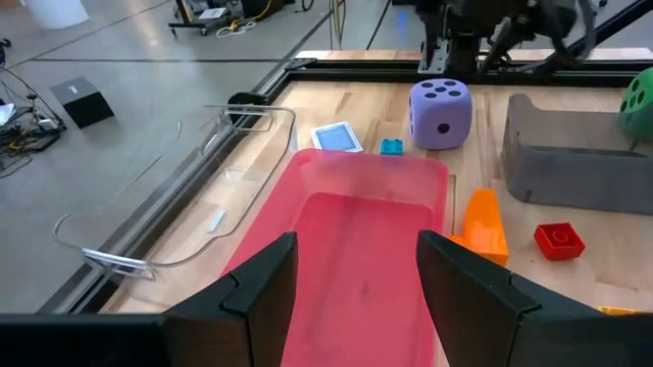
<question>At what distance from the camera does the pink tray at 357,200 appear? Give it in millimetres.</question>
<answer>436 millimetres</answer>
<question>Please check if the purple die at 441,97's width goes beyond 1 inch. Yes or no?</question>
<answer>Yes</answer>
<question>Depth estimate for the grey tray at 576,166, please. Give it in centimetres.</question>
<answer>34.7 centimetres</answer>
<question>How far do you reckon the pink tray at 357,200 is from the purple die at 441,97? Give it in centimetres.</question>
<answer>18.3 centimetres</answer>
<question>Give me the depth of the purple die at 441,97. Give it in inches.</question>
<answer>17.8 inches</answer>
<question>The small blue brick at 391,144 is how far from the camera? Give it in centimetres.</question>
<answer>48.4 centimetres</answer>
